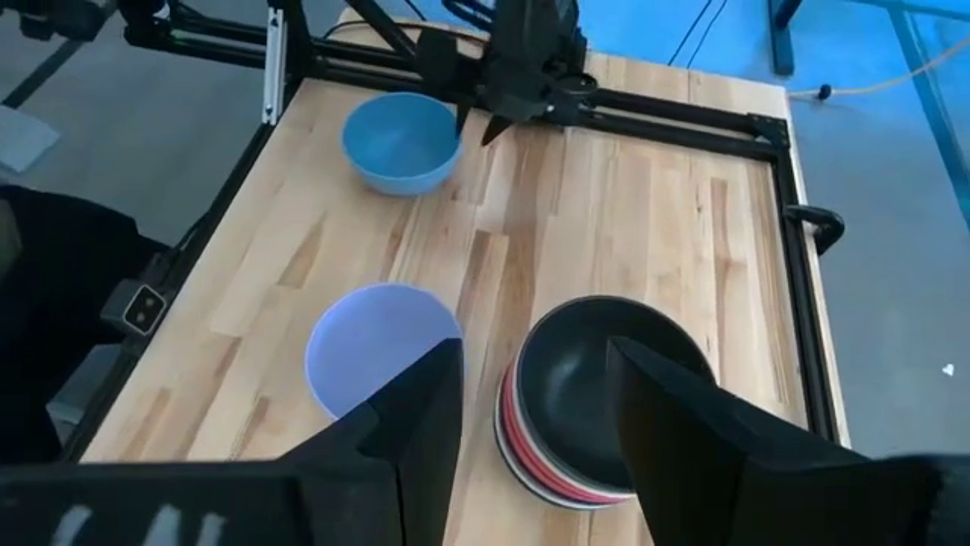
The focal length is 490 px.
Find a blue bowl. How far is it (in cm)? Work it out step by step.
Location: (402, 143)
Opposite edges: (343, 144), (459, 144)
Size in pixels = 459 - 343 = 116 px
True size ~ 14.6 cm
Distance = focal length * true size / size in pixels = 490 * 14.6 / 116 = 61.7 cm
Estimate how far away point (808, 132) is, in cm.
215.5
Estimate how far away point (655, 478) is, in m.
0.081
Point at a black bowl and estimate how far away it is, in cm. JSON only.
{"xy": [567, 326], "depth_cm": 41.9}
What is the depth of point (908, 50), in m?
2.560
